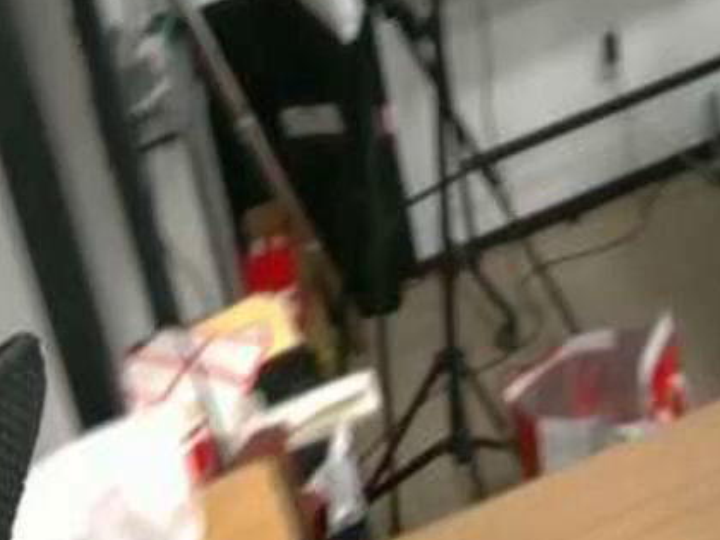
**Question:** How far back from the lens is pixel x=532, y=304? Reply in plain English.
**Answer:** Pixel x=532, y=304 sits 241.7 centimetres from the camera.

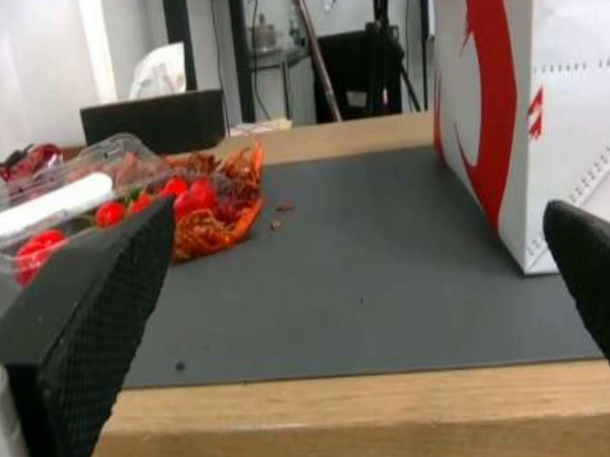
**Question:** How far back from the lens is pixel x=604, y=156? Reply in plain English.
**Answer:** Pixel x=604, y=156 sits 24.9 centimetres from the camera.

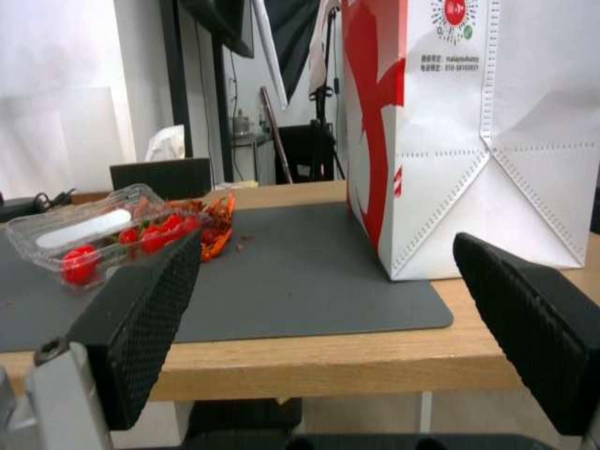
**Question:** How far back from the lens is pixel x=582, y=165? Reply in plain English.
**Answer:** Pixel x=582, y=165 sits 27.9 centimetres from the camera.

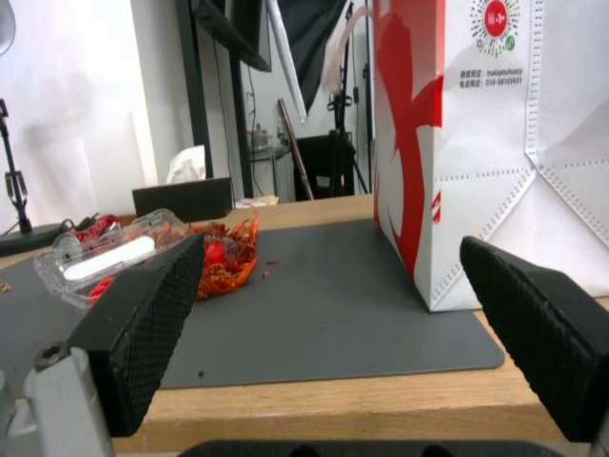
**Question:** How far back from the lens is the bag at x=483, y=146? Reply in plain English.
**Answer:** The bag at x=483, y=146 sits 26.2 centimetres from the camera.

